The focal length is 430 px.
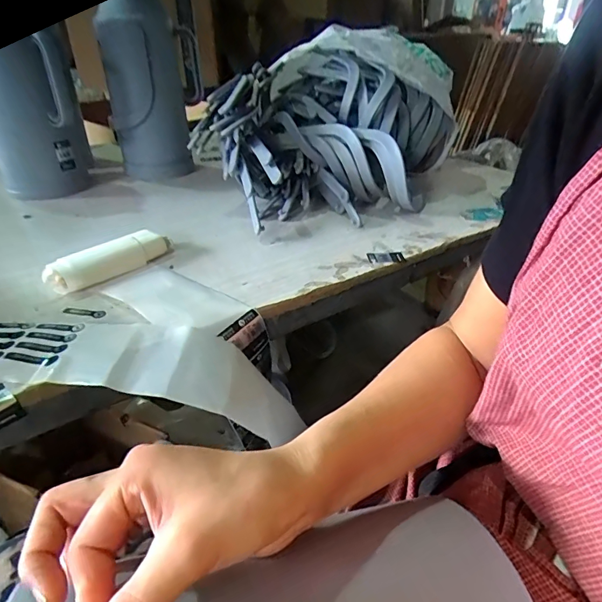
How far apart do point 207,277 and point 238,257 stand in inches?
2.69

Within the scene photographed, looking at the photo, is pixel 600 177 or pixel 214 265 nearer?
pixel 600 177

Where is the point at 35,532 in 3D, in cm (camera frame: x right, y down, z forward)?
(-13.3, 11.6, 21.5)

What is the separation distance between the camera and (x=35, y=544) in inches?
8.34

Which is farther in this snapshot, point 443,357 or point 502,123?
point 502,123

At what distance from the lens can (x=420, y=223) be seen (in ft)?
2.49

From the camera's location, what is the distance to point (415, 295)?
152.1cm

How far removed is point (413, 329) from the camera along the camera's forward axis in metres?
1.58

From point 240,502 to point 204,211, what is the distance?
65.1 cm

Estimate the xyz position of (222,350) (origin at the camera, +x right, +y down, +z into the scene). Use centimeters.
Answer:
(-9.0, 5.6, 49.0)

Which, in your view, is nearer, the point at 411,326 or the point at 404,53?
the point at 404,53

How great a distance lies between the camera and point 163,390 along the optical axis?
0.42 metres

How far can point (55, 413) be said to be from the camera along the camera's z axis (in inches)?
16.87

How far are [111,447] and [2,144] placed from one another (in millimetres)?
688

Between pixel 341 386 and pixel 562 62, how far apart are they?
133.4 centimetres

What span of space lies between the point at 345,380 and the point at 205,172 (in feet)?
2.78

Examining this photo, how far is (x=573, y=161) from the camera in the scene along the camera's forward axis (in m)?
0.23

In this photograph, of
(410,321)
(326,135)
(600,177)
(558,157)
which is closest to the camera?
(600,177)

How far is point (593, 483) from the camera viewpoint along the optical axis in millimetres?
251

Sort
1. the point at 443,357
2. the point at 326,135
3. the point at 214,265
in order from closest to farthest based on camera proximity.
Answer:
the point at 443,357
the point at 214,265
the point at 326,135

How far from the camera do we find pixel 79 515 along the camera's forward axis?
22.7 centimetres

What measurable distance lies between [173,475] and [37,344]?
0.34 m

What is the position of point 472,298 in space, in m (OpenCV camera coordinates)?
(0.136, -0.002, 0.342)
